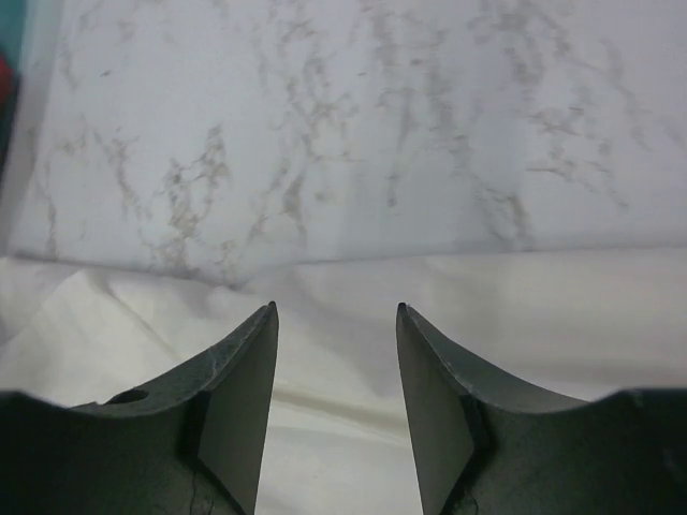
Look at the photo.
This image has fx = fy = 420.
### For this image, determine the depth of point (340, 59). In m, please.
0.296 m

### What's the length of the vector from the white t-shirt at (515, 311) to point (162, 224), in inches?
10.8 in

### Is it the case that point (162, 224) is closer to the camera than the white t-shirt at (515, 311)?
no

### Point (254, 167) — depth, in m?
0.314 m

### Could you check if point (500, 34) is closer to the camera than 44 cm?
yes

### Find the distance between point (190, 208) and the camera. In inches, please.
13.2 in

